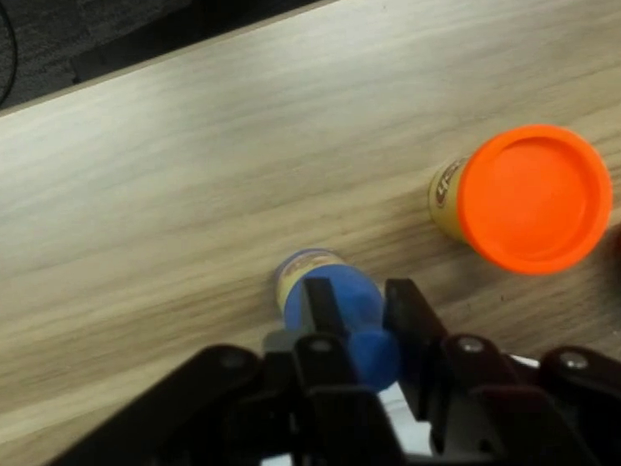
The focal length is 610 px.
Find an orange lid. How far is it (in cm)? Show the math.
Location: (535, 198)
Opposite edges: (457, 199), (611, 199)
Apparent span = 611 - 457 = 154 px
True span: about 5.2 cm
Depth = focal length * true span / apparent span = 610 * 5.2 / 154 = 20.6 cm
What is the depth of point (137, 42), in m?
1.229
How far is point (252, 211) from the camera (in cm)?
25.7
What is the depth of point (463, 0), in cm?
25.5
